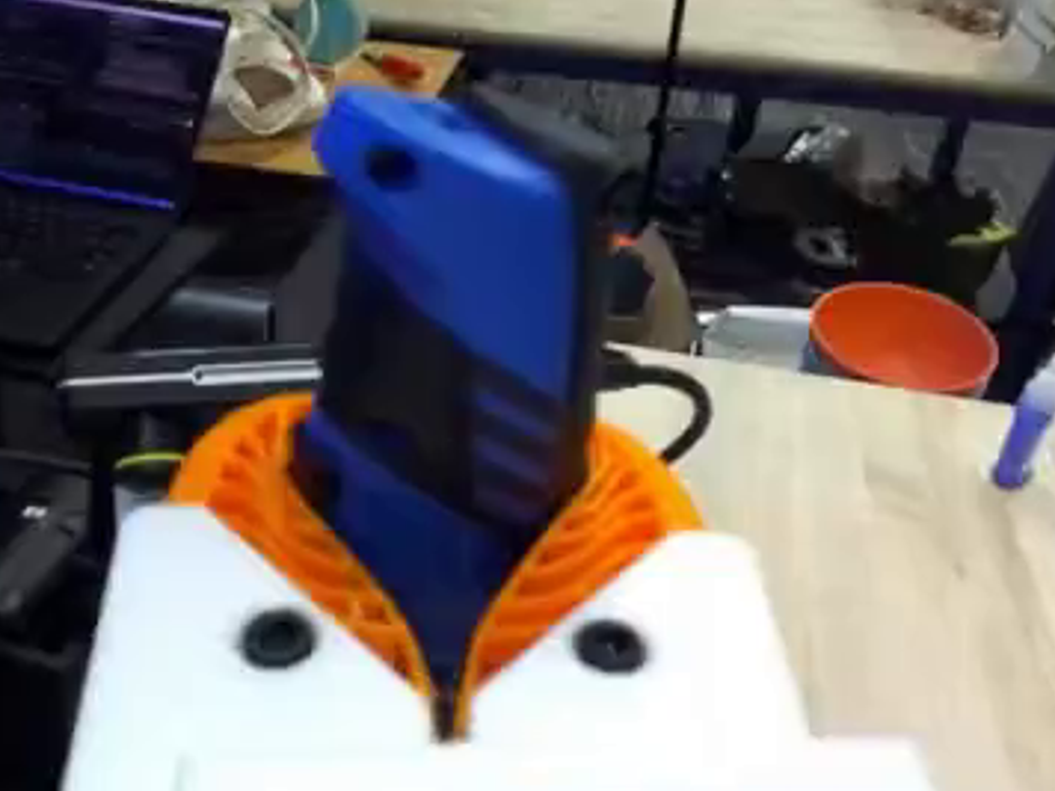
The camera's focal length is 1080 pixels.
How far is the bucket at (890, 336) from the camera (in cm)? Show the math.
Actual size ≈ 14.9 cm
Edges: (813, 320), (997, 354)
Size in pixels = √((997 − 813)² + (354 − 320)²) = 187 px
Depth = focal length × actual size / size in pixels = 1080 × 14.9 / 187 = 86.1 cm
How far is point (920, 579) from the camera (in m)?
0.661
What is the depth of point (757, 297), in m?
2.348
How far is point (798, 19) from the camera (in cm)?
215.6
